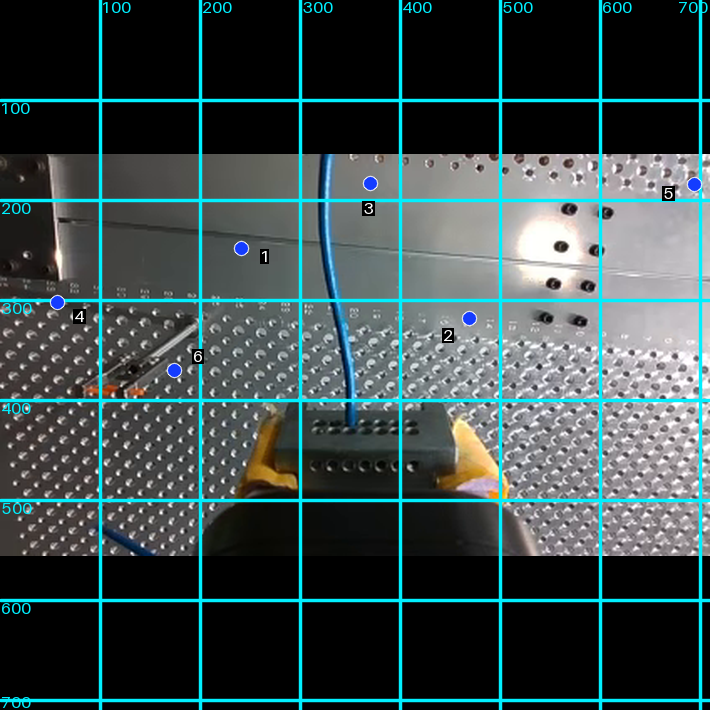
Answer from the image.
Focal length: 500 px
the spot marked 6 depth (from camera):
45.5 centimeters
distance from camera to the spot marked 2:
44.1 centimeters
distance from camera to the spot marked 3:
40.6 centimeters
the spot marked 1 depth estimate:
42.2 centimeters
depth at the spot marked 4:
43.5 centimeters
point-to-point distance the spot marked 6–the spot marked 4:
11.2 centimeters
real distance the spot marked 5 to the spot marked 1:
37.2 centimeters
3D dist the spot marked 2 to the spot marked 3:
14.1 centimeters
